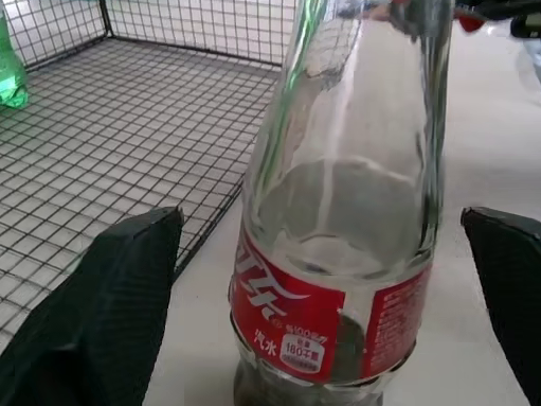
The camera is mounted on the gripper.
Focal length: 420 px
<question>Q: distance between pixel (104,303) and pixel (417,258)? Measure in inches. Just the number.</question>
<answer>2.7</answer>
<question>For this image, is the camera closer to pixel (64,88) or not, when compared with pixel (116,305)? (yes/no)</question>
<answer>no</answer>
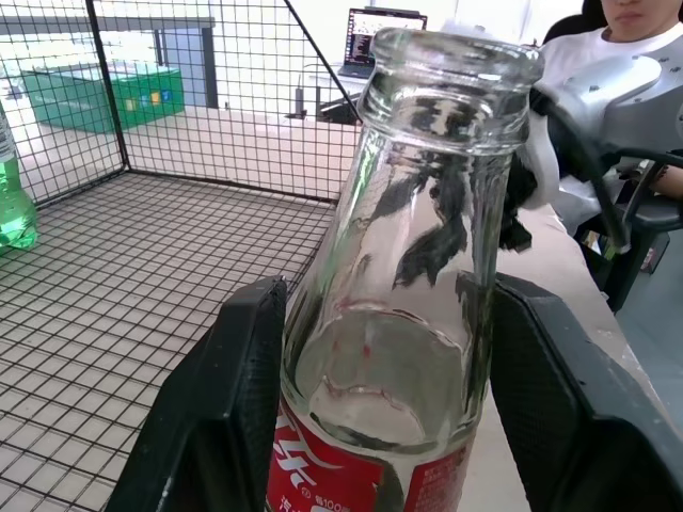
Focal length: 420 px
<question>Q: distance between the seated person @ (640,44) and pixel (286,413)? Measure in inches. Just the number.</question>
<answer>42.6</answer>
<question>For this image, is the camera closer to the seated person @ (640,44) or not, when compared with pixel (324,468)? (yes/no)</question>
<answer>no</answer>
